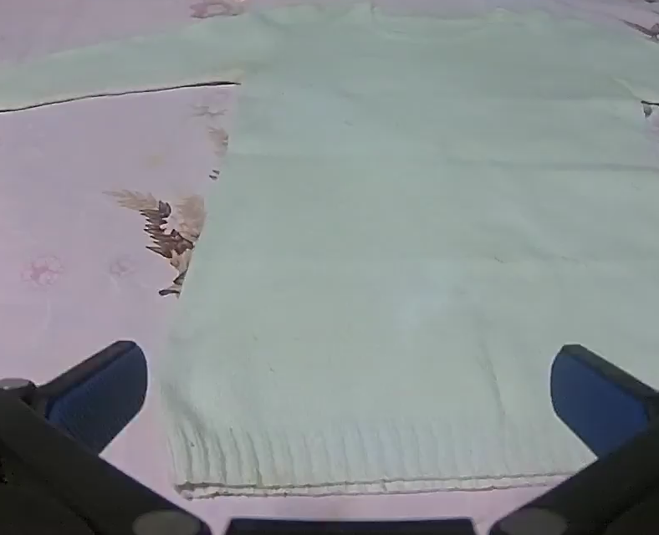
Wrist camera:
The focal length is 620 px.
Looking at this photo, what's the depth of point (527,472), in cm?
The camera is 29.2 centimetres from point (527,472).

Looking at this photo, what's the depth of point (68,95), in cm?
The camera is 56.3 centimetres from point (68,95).

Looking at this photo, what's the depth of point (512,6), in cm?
The camera is 68.9 centimetres from point (512,6).

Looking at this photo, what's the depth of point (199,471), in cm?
The camera is 29.9 centimetres from point (199,471).

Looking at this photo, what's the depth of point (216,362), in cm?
The camera is 34.5 centimetres from point (216,362).

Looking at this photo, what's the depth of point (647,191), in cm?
The camera is 44.2 centimetres from point (647,191).

